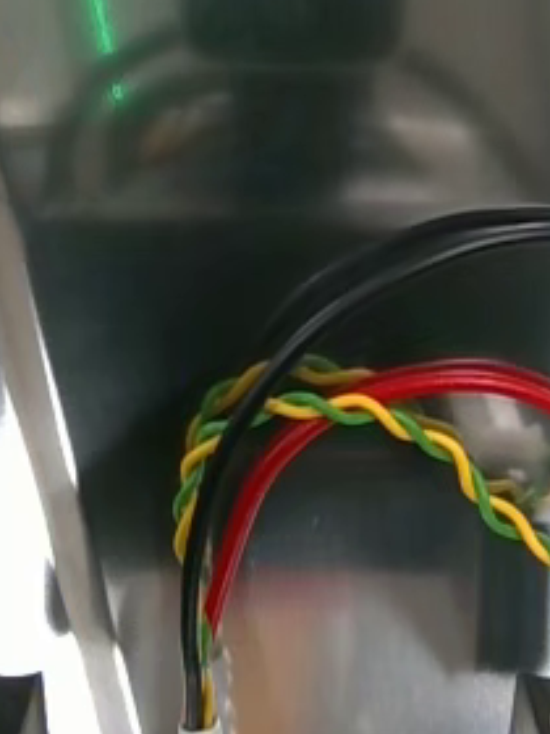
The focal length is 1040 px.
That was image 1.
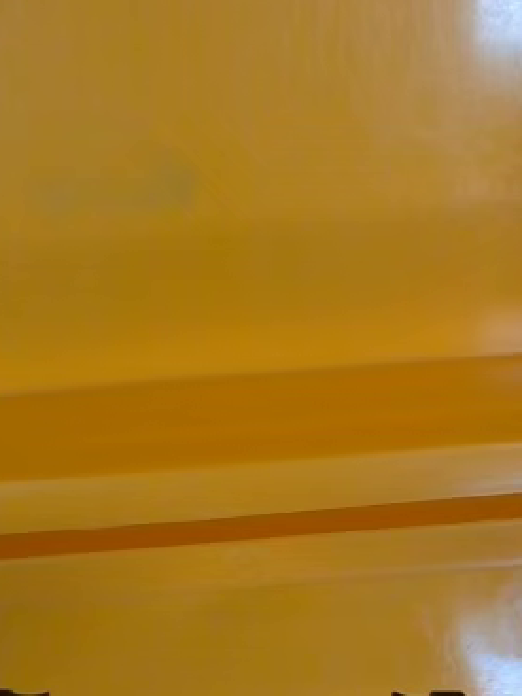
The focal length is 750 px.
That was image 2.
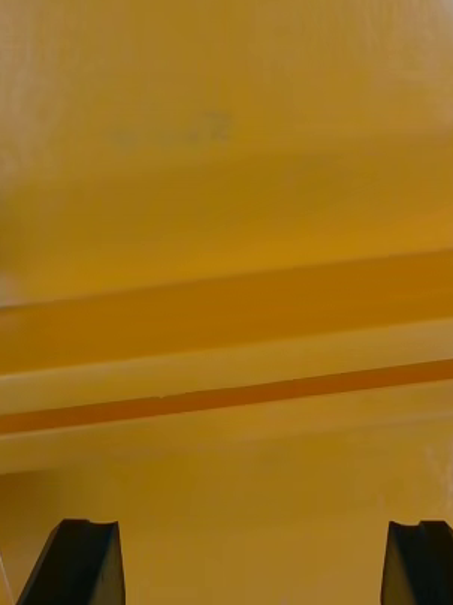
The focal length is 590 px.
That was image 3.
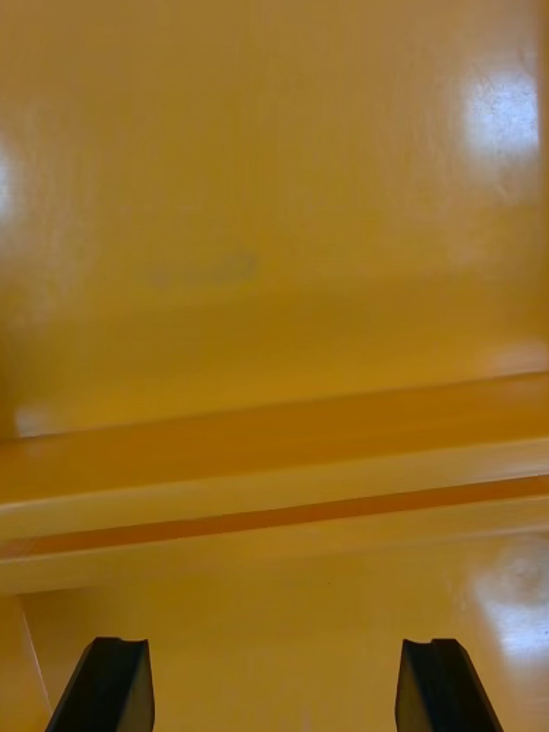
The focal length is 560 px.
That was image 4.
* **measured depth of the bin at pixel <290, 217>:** 238 mm
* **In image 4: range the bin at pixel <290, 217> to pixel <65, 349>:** 116 mm
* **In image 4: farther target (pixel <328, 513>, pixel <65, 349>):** Pixel <65, 349>
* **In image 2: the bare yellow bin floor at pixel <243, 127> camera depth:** 234 mm
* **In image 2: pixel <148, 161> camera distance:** 234 mm
